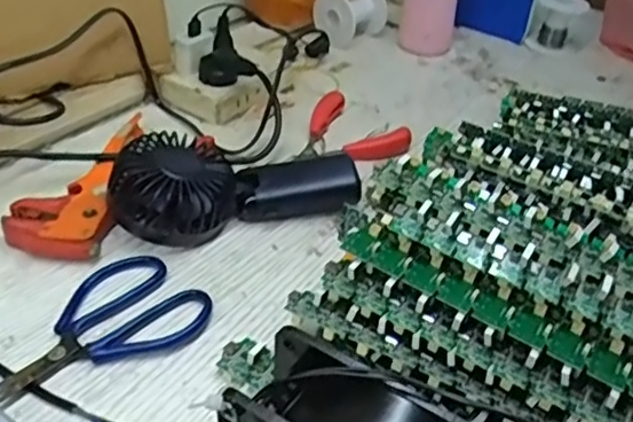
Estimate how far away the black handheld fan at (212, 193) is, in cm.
51.0
